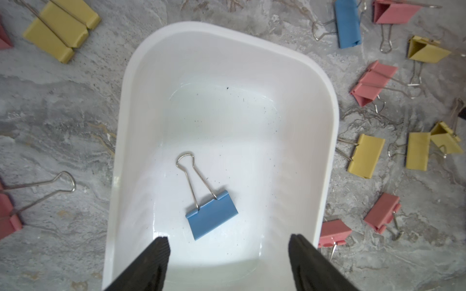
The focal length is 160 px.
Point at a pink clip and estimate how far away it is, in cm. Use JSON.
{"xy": [379, 216], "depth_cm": 22.7}
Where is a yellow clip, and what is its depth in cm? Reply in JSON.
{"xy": [369, 147], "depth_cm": 20.9}
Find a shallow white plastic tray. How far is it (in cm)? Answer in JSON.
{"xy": [224, 96], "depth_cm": 17.2}
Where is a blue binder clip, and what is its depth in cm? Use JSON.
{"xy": [347, 17], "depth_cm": 18.6}
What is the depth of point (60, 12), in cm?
13.2
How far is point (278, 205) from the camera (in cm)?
18.8
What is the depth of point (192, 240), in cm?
18.0
